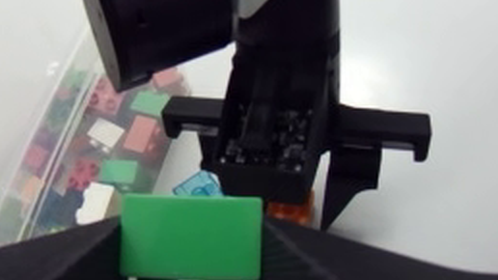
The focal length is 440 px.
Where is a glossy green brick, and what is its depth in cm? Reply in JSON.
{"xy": [192, 238], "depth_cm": 9.4}
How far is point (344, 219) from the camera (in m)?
0.301
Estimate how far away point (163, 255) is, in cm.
9.3
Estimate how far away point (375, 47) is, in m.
0.375
